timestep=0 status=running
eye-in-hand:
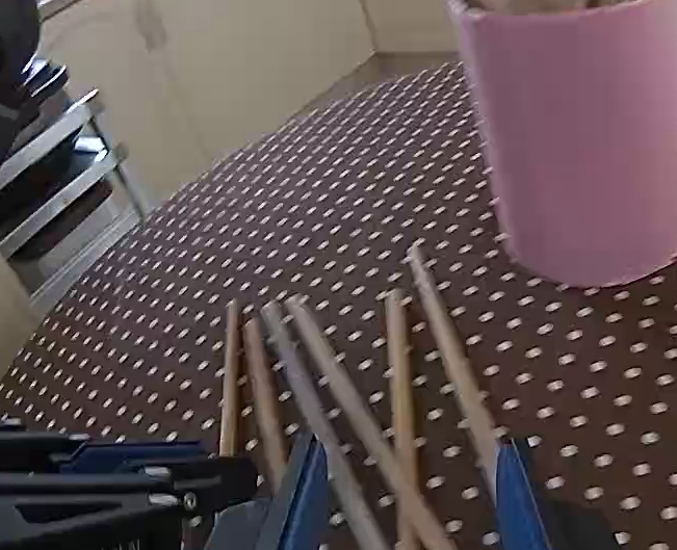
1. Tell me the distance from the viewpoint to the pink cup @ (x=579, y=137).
In this image, the depth of the pink cup @ (x=579, y=137) is roughly 19.5 centimetres.
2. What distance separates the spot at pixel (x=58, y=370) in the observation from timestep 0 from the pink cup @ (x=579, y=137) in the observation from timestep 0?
The segment joining the spot at pixel (x=58, y=370) in the observation from timestep 0 and the pink cup @ (x=579, y=137) in the observation from timestep 0 has a length of 24.6 centimetres.
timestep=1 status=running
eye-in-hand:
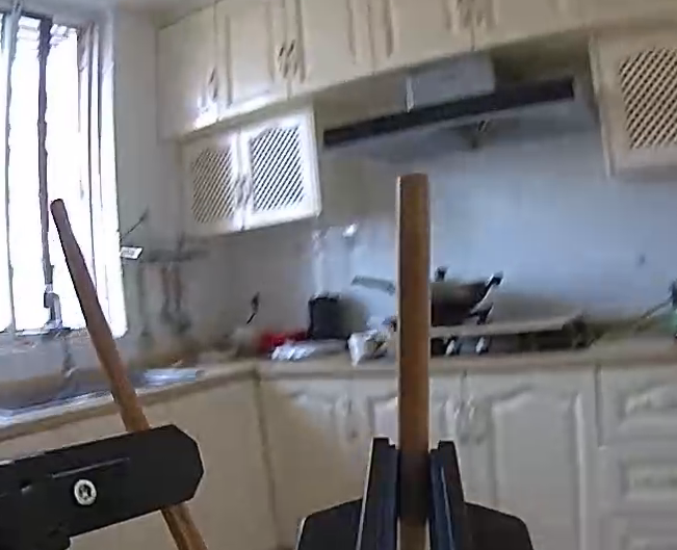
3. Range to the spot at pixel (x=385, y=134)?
The estimated depth of the spot at pixel (x=385, y=134) from the camera is 203.7 centimetres.
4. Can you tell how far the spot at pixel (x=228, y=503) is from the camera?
The spot at pixel (x=228, y=503) has a depth from the camera of 203.6 centimetres.
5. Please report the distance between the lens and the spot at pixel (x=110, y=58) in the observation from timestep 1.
The distance from the camera to the spot at pixel (x=110, y=58) in the observation from timestep 1 is 249.7 centimetres.
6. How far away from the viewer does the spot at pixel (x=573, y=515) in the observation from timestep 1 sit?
Judging by eye, the spot at pixel (x=573, y=515) in the observation from timestep 1 is 165.4 centimetres from the camera.
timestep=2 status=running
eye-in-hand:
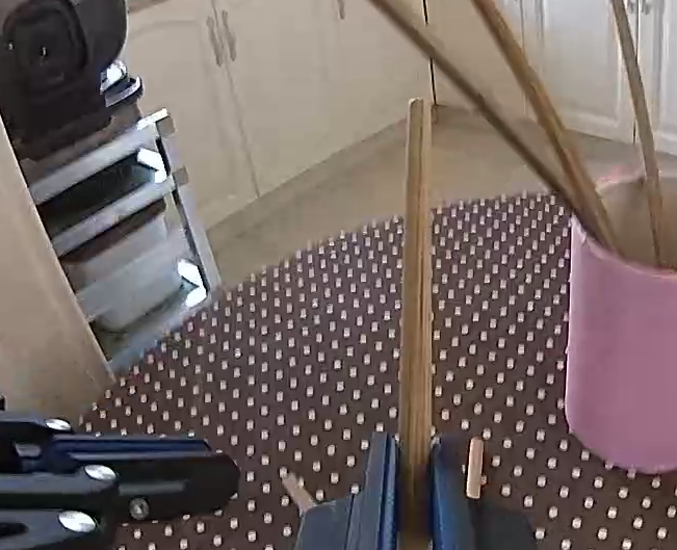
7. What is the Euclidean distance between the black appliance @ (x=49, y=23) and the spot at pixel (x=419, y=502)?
Measured in 3D, the distance from the black appliance @ (x=49, y=23) to the spot at pixel (x=419, y=502) is 79.7 centimetres.
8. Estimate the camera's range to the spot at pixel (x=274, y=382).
The spot at pixel (x=274, y=382) is at a depth of 33.3 centimetres.
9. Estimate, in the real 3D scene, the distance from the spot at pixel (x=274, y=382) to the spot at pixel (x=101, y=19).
The distance separating the spot at pixel (x=274, y=382) and the spot at pixel (x=101, y=19) is roughly 63.8 centimetres.
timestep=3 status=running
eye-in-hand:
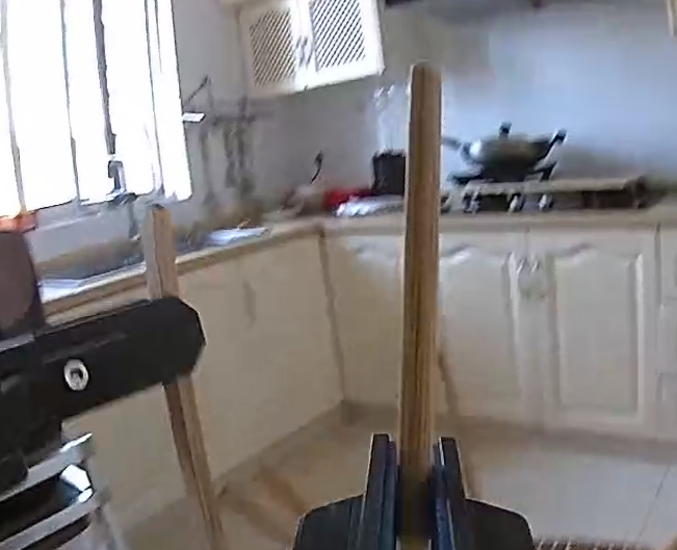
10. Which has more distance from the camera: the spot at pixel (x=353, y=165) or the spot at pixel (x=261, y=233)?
Checking the spot at pixel (x=261, y=233) against the spot at pixel (x=353, y=165), the farther from the camera turns out to be the spot at pixel (x=353, y=165).
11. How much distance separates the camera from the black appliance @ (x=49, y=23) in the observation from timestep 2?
Relative to the camera, the black appliance @ (x=49, y=23) in the observation from timestep 2 sits at a depth of 71.2 centimetres.
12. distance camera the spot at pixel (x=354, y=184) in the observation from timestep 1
The spot at pixel (x=354, y=184) in the observation from timestep 1 appears at a camera distance of 253.2 centimetres.
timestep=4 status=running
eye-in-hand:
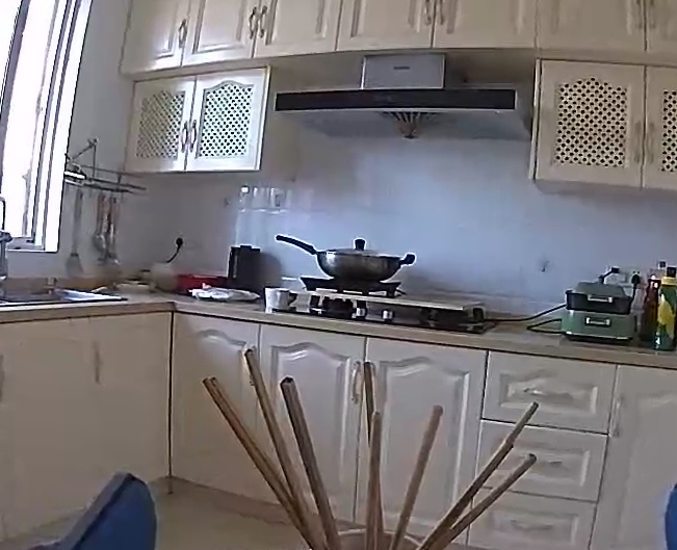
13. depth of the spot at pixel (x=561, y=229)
Seen from the camera, the spot at pixel (x=561, y=229) lies at a depth of 224.4 centimetres.
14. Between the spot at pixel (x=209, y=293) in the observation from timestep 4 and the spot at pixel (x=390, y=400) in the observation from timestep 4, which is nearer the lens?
Of the spot at pixel (x=390, y=400) in the observation from timestep 4 and the spot at pixel (x=209, y=293) in the observation from timestep 4, the lower depth value goes to the spot at pixel (x=390, y=400) in the observation from timestep 4.
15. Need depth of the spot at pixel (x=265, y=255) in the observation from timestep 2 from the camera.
Relative to the camera, the spot at pixel (x=265, y=255) in the observation from timestep 2 sits at a depth of 172.2 centimetres.
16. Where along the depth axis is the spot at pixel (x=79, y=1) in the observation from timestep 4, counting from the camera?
The camera is separated from the spot at pixel (x=79, y=1) in the observation from timestep 4 by 246.4 centimetres.
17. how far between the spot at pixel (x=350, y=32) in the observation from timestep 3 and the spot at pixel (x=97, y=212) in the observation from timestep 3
The spot at pixel (x=350, y=32) in the observation from timestep 3 and the spot at pixel (x=97, y=212) in the observation from timestep 3 sit about 115.2 centimetres from each other.
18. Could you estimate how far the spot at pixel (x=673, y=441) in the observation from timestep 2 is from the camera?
The picture puts the spot at pixel (x=673, y=441) in the observation from timestep 2 at a depth of 22.7 centimetres.
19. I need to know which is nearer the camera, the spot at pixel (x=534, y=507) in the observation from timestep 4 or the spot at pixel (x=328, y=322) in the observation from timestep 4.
Of the spot at pixel (x=328, y=322) in the observation from timestep 4 and the spot at pixel (x=534, y=507) in the observation from timestep 4, the one nearer the lens is the spot at pixel (x=534, y=507) in the observation from timestep 4.
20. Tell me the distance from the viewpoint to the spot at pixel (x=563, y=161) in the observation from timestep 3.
From the lens, the spot at pixel (x=563, y=161) in the observation from timestep 3 is about 216.9 centimetres away.
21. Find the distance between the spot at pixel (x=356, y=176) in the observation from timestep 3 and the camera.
Measured from the camera, the spot at pixel (x=356, y=176) in the observation from timestep 3 is 275.6 centimetres away.
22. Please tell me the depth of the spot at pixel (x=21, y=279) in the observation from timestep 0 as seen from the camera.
The estimated depth of the spot at pixel (x=21, y=279) in the observation from timestep 0 from the camera is 83.9 centimetres.
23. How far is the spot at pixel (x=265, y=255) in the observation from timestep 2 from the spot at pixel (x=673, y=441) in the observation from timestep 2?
The direct distance between the spot at pixel (x=265, y=255) in the observation from timestep 2 and the spot at pixel (x=673, y=441) in the observation from timestep 2 works out to 153.5 centimetres.
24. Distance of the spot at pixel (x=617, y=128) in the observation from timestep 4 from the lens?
The estimated depth of the spot at pixel (x=617, y=128) in the observation from timestep 4 from the camera is 194.5 centimetres.
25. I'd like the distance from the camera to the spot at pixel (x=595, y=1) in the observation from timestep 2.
Measured from the camera, the spot at pixel (x=595, y=1) in the observation from timestep 2 is 162.7 centimetres away.
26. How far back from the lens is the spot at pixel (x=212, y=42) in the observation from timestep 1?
Looking through the camera, the spot at pixel (x=212, y=42) in the observation from timestep 1 is about 252.4 centimetres away.
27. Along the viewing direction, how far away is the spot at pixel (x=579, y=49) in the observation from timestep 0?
The camera sees the spot at pixel (x=579, y=49) in the observation from timestep 0 at a depth of 17.5 centimetres.
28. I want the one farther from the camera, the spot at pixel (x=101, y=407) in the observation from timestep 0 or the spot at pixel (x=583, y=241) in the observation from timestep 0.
Of the spot at pixel (x=101, y=407) in the observation from timestep 0 and the spot at pixel (x=583, y=241) in the observation from timestep 0, the more remote from the camera is the spot at pixel (x=101, y=407) in the observation from timestep 0.
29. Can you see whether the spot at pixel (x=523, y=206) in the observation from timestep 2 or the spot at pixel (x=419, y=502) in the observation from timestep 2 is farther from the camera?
From the camera's viewpoint, the farther of the spot at pixel (x=523, y=206) in the observation from timestep 2 and the spot at pixel (x=419, y=502) in the observation from timestep 2 is the spot at pixel (x=523, y=206) in the observation from timestep 2.
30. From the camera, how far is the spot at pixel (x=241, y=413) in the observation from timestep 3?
The estimated depth of the spot at pixel (x=241, y=413) in the observation from timestep 3 from the camera is 200.0 centimetres.
